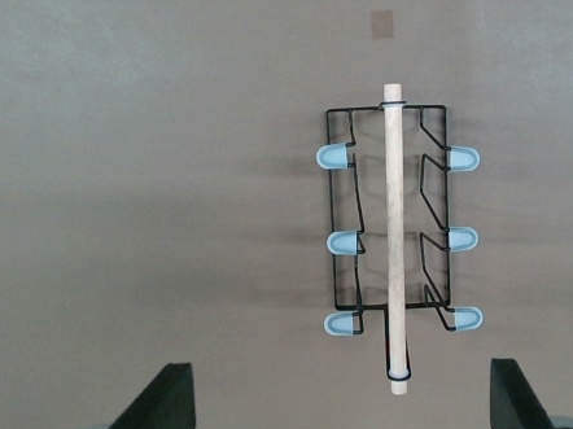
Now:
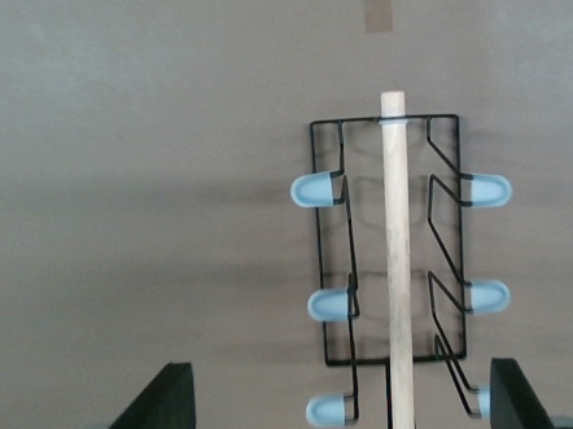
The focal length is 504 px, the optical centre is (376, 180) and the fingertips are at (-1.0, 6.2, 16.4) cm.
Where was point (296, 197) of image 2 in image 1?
[320, 161]
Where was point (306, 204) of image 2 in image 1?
[328, 166]
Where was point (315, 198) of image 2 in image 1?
[334, 162]
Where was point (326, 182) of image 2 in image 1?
[342, 150]
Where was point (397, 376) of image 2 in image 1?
[392, 292]
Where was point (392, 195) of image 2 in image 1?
[391, 157]
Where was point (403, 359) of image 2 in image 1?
[397, 280]
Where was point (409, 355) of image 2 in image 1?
[401, 278]
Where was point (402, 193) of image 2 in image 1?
[398, 157]
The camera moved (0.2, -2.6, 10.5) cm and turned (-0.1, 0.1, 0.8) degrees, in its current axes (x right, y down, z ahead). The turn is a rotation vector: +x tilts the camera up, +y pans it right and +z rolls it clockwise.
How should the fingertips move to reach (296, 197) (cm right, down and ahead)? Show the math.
In image 1: (320, 161)
Lens distortion: small
Without the rotation = (320, 161) rotated by (0.1, -0.1, -0.8) degrees = (319, 161)
Disparity in y = 161 - 197 = -36 px
Pixels from centre = 161 - 180 = -19 px
Depth = (focal length · move down - pixels from centre · move ahead) / disparity = (504 · (-2.6) - (-19) · 10.5) / (-36) = (-1310.4 - (-199.5)) / (-36) = -1110.9 / (-36) = 30.9 cm
Right of the camera = (x - centre x) · depth / focal length = (296 - 376) · 30.9 / 504 = -4.9 cm
Down from the camera = (y - centre y) · depth / focal length = (197 - 180) · 30.9 / 504 = 1.0 cm
From the fingertips = (right, down, depth) - fingertips = (-4.9, 1.0, 30.9) - (-1.0, 6.2, 16.4) = (-3.9, -5.2, 14.5) cm
Between the fingers? no
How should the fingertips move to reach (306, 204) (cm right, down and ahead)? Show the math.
In image 1: (328, 166)
Lens distortion: small
Without the rotation = (328, 166) rotated by (0.1, -0.1, -0.8) degrees = (327, 166)
Disparity in y = 166 - 204 = -38 px
Pixels from centre = 166 - 180 = -14 px
Depth = (focal length · move down - pixels from centre · move ahead) / disparity = (504 · (-2.6) - (-14) · 10.5) / (-38) = (-1310.4 - (-147)) / (-38) = -1163.4 / (-38) = 30.6 cm
Right of the camera = (x - centre x) · depth / focal length = (306 - 376) · 30.6 / 504 = -4.2 cm
Down from the camera = (y - centre y) · depth / focal length = (204 - 180) · 30.6 / 504 = 1.5 cm
From the fingertips = (right, down, depth) - fingertips = (-4.2, 1.5, 30.6) - (-1.0, 6.2, 16.4) = (-3.2, -4.7, 14.2) cm
Between the fingers? no
